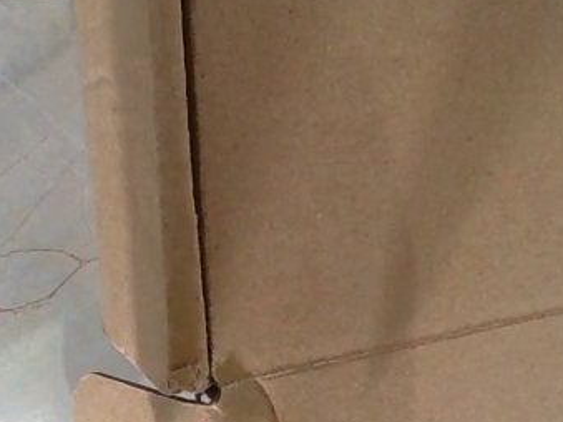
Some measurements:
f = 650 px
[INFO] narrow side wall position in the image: (x=133, y=123)
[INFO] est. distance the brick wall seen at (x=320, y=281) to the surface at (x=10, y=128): Can't see any brick wall.
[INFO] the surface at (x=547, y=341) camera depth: 11.5 centimetres.
